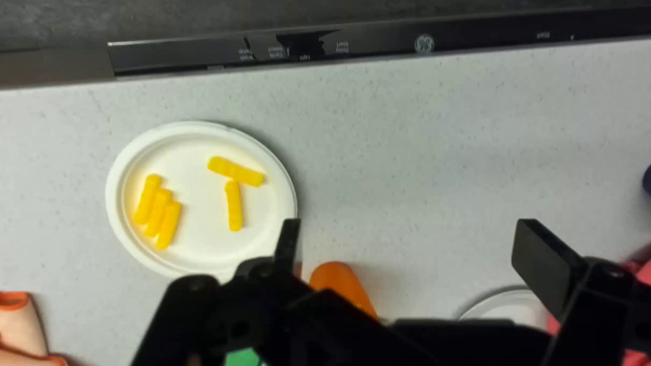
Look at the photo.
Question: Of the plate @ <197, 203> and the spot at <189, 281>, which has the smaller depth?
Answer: the spot at <189, 281>

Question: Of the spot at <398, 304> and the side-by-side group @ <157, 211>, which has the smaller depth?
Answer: the side-by-side group @ <157, 211>

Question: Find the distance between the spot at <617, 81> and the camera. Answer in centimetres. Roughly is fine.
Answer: 38 centimetres

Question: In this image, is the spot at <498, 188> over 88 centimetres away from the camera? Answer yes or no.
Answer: no

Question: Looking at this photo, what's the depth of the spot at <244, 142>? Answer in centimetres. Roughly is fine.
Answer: 35 centimetres

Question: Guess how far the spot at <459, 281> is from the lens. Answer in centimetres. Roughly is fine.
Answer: 46 centimetres

